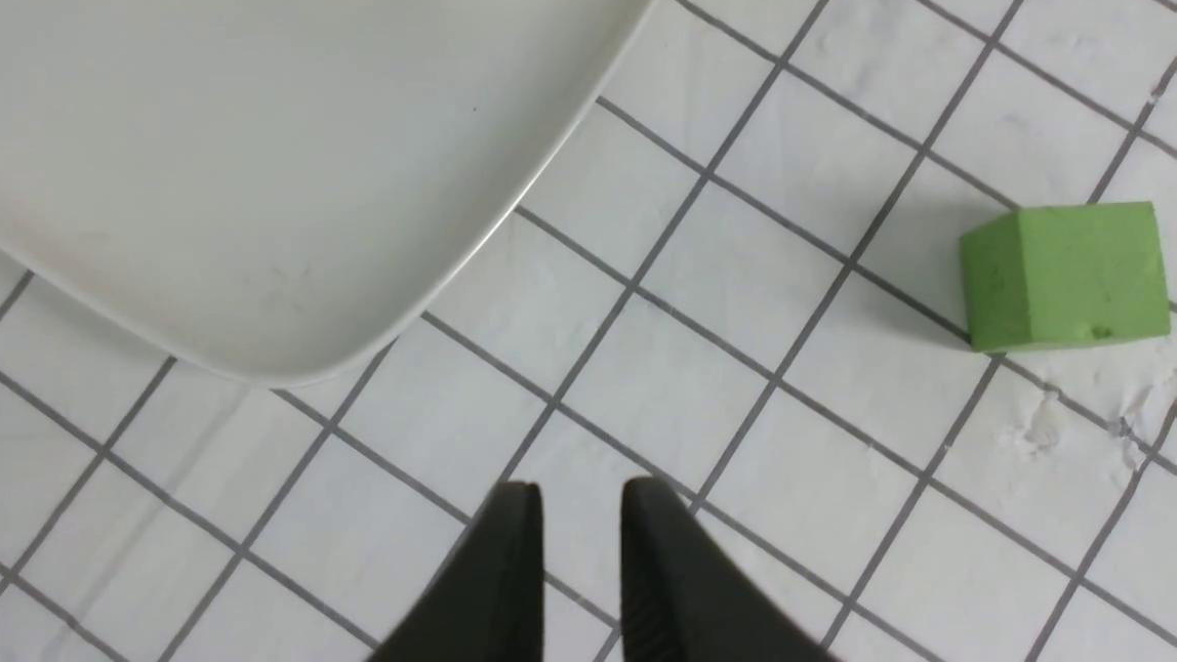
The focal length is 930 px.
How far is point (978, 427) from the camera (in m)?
0.262
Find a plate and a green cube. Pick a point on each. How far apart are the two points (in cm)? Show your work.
Plate: at (240, 115), depth: about 27.0 cm
Green cube: at (1065, 289), depth: about 23.2 cm
Difference in the image plane: about 22.3 cm
Depth difference = 27.0 - 23.2 = 3.8 cm
Total distance = sqrt(difference in the image plane^2 + depth difference^2) = sqrt(22.3^2 + 3.8^2) = 22.6 cm
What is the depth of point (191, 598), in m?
0.256
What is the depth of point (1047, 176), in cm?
27.4
